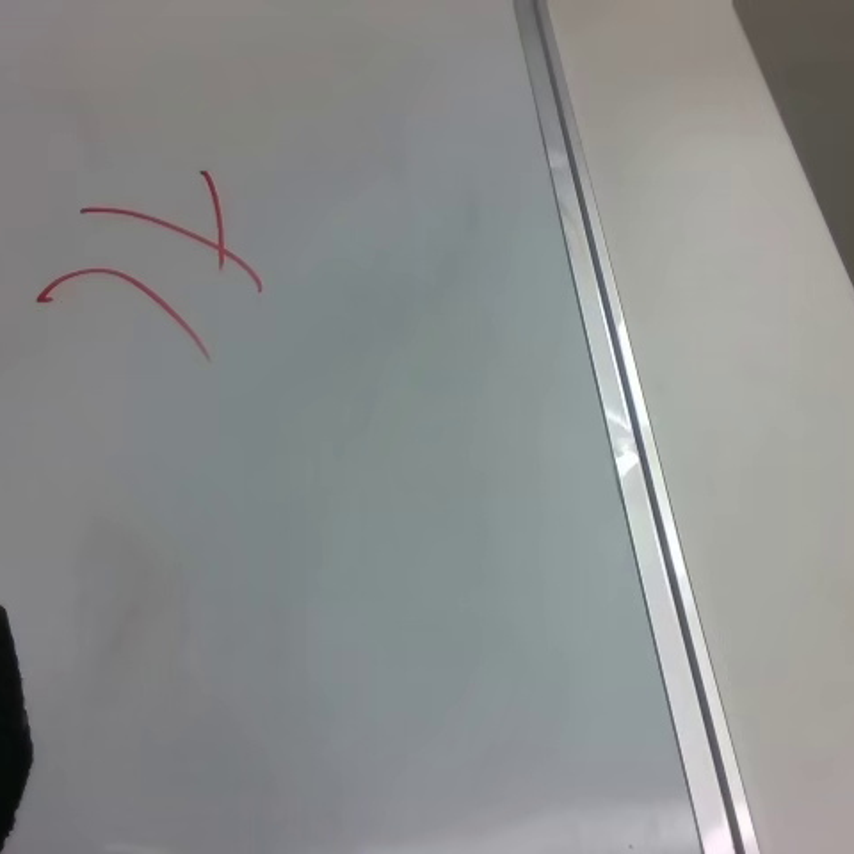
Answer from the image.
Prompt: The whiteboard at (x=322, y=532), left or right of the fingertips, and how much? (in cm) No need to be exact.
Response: left by 4 cm

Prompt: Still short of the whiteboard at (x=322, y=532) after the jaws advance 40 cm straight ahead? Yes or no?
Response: no

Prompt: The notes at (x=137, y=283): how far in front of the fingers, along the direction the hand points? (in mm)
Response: 395 mm

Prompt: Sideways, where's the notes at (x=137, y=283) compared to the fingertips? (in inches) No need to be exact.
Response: left by 5 in

